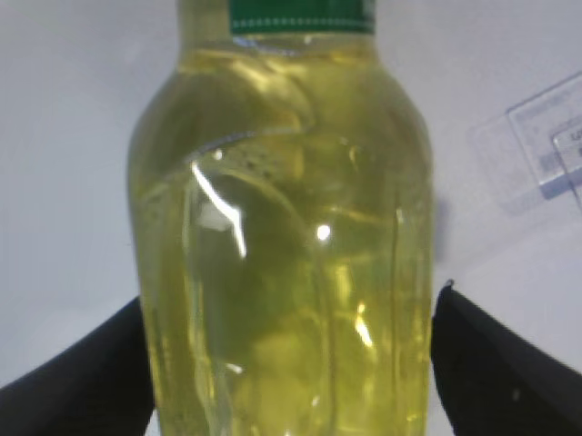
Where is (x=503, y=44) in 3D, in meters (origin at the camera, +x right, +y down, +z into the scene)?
(0.058, -0.043, 0.123)

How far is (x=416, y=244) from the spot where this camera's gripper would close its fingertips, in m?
0.045

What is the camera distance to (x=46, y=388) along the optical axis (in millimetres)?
74

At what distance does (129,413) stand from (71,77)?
0.306ft

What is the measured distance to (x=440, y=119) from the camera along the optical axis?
129mm

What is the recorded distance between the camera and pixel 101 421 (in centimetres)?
8.3

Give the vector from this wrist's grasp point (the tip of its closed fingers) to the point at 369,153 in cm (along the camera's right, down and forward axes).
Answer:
(2.1, -4.6, 1.2)

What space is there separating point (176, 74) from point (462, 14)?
81 mm

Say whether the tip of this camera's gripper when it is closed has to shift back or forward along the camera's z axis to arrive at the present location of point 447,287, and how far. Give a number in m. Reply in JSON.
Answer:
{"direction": "forward", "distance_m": 0.023}

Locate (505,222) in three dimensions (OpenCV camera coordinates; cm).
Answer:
(6.5, 0.6, 13.6)

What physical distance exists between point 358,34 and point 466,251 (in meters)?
0.073

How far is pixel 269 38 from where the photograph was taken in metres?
0.129

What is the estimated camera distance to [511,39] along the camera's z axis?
4.81 inches

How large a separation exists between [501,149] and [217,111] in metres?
0.083

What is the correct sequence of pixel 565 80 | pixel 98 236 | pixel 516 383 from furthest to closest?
pixel 98 236
pixel 565 80
pixel 516 383

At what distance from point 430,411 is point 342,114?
0.106 metres

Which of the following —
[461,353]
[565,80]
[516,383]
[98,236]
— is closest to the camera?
[516,383]

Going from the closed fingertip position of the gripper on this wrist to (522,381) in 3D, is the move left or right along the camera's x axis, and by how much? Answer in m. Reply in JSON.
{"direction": "right", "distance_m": 0.038}

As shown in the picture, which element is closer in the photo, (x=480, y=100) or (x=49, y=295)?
(x=480, y=100)

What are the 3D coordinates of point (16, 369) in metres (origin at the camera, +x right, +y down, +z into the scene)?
(-0.098, 0.059, 0.161)

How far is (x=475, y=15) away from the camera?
0.398 feet

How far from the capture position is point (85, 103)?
0.133 meters

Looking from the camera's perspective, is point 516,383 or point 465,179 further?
point 465,179

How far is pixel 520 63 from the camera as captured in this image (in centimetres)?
12.4

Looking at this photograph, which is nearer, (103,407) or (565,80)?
(103,407)

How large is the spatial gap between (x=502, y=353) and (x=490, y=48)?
0.267 feet

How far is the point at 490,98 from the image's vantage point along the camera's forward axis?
12.7 centimetres
